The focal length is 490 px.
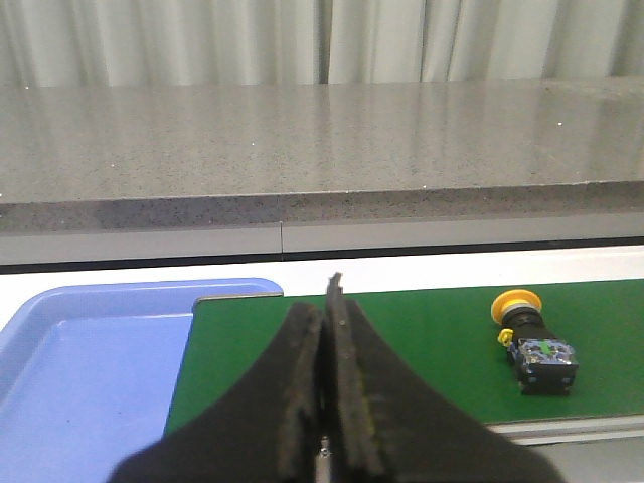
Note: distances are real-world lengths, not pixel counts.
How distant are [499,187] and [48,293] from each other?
51.7 cm

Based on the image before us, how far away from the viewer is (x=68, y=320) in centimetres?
51.5

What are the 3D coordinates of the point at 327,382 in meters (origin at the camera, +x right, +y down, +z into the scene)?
(0.001, 0.035, 0.106)

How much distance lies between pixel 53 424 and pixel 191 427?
0.411 meters

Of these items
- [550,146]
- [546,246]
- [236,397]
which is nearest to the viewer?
[236,397]

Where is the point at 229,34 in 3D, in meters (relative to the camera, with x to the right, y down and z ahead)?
(-0.214, -0.425, 1.144)

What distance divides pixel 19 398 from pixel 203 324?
0.572 feet

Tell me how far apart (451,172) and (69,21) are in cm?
94.5

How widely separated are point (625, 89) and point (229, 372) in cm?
105.5

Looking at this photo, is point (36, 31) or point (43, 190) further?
point (36, 31)

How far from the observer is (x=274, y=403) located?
0.074 m

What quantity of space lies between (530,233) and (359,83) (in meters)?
0.695

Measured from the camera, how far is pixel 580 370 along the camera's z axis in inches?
14.05

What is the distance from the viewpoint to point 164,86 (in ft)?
3.770

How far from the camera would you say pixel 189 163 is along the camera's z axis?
0.683 meters

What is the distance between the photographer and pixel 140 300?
51.9cm

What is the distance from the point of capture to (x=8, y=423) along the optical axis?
40.1cm

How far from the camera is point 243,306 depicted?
42.9cm

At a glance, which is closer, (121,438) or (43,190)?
(121,438)

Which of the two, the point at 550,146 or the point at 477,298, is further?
the point at 550,146

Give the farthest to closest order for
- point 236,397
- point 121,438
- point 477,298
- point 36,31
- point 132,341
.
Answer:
1. point 36,31
2. point 132,341
3. point 477,298
4. point 121,438
5. point 236,397

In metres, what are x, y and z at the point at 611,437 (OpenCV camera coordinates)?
(0.194, 0.147, 0.334)

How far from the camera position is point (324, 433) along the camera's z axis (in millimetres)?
104
